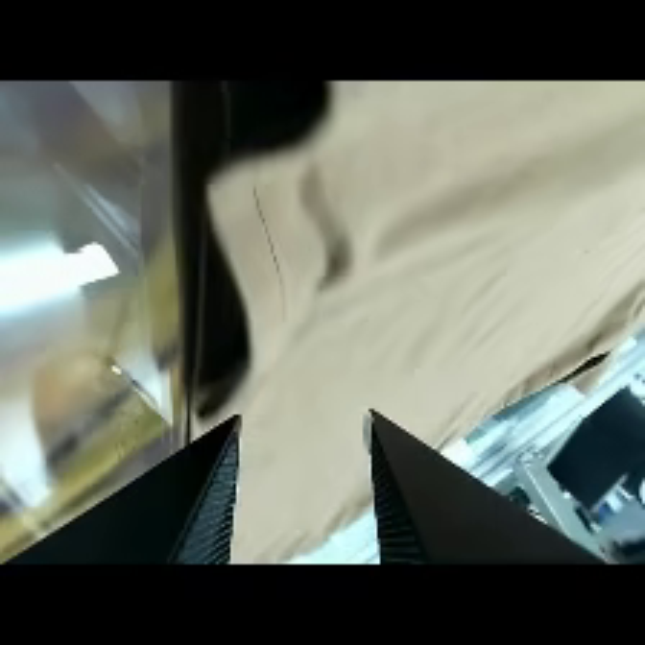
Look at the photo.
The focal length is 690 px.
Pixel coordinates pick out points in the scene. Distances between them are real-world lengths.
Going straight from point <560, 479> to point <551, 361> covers 37.7 cm.
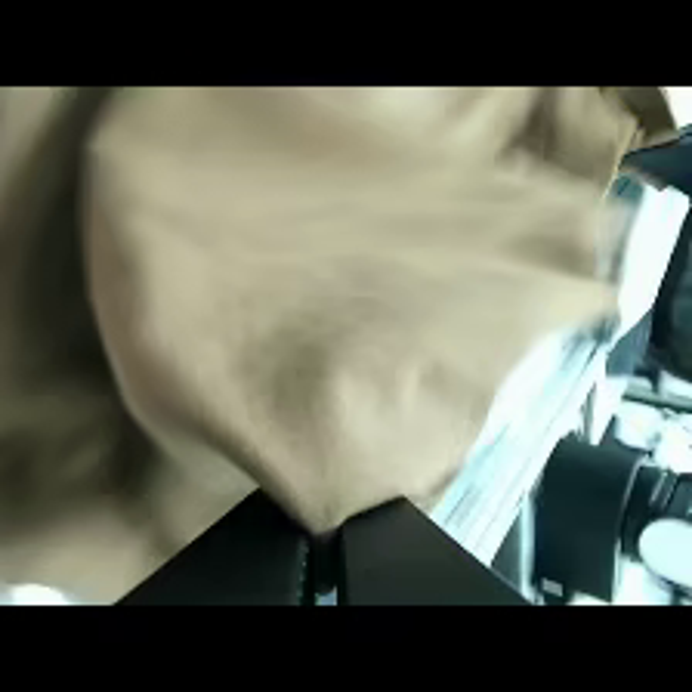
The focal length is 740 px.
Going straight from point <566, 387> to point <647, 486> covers 14.1 cm.
